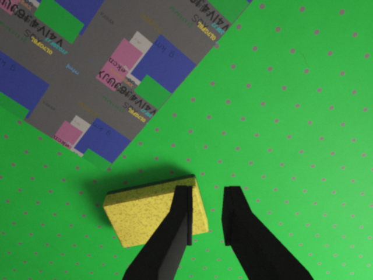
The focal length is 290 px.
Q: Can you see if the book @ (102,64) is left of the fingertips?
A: yep
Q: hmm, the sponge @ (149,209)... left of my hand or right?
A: left
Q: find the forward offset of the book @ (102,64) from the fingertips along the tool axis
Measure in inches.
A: 5.8
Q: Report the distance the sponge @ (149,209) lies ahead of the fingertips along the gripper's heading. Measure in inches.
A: 5.9
